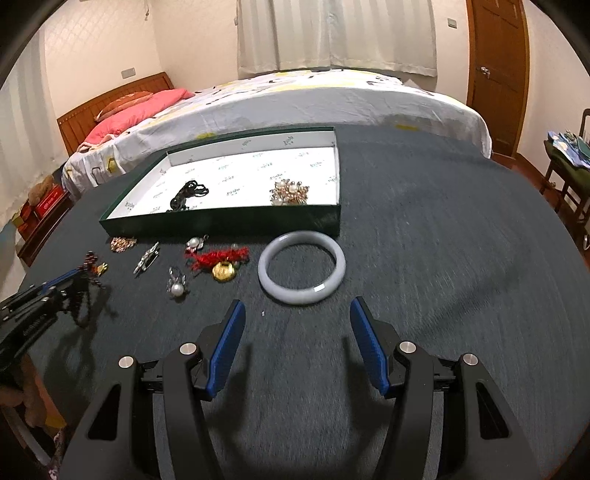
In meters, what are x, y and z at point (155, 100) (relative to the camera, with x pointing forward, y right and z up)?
(1.070, -0.975, 1.007)

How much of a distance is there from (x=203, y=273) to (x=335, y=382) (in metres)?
0.14

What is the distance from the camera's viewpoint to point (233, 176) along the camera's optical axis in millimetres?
303

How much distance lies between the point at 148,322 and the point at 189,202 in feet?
0.56

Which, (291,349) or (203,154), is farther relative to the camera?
(203,154)

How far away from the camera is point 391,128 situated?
461 millimetres

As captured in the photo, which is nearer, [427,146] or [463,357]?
[463,357]

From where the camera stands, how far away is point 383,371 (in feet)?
0.22

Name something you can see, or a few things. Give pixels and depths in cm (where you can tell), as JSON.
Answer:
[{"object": "chair", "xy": [568, 177]}, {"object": "wooden headboard", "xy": [80, 120]}, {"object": "pink pillow", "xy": [147, 107], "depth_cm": 100.1}, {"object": "pale bangle", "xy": [301, 272]}, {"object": "tray", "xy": [221, 220], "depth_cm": 20.2}, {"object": "bed", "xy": [332, 99], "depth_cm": 47.5}]

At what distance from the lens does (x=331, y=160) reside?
0.30 m

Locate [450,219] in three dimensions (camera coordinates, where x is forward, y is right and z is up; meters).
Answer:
(0.197, 0.160, 0.029)

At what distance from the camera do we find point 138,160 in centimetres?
66.2

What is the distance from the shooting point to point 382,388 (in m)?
0.06

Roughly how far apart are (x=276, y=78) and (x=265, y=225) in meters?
1.30

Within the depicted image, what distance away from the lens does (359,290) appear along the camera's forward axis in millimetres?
159

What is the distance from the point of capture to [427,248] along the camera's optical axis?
176 mm

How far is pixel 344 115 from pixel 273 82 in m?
0.58

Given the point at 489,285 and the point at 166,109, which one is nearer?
the point at 489,285
